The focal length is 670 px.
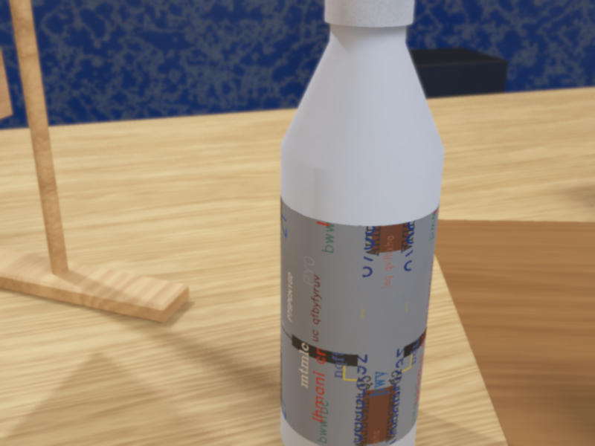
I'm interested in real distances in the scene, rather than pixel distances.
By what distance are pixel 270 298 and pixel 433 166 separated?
0.651 feet

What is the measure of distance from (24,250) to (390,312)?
0.314m

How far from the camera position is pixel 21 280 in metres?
0.402

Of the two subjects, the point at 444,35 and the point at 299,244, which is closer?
the point at 299,244

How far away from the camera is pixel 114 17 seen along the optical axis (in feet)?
10.331

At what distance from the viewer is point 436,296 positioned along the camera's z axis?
410 mm

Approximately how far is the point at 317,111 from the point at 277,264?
23.0 cm

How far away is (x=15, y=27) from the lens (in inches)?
13.67

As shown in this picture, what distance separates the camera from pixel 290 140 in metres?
0.236

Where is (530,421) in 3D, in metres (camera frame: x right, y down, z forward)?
(0.106, 0.090, 0.305)

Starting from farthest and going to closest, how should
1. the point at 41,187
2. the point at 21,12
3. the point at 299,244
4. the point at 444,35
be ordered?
the point at 444,35 → the point at 41,187 → the point at 21,12 → the point at 299,244

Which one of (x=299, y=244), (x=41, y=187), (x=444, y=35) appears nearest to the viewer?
(x=299, y=244)

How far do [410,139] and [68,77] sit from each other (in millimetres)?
3296

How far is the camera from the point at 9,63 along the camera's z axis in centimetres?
318.4

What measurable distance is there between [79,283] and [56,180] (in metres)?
0.226

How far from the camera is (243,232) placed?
494 millimetres

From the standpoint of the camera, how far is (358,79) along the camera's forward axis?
220 millimetres

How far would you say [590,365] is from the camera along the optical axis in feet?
1.132

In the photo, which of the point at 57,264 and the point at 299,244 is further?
the point at 57,264

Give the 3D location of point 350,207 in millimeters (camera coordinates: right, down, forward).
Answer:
(18, -5, 225)

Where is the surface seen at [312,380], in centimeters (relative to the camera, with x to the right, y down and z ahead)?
(0.6, 6.1, 25.9)

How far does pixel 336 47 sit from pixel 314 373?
0.399 ft

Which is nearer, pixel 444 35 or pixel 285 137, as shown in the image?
pixel 285 137
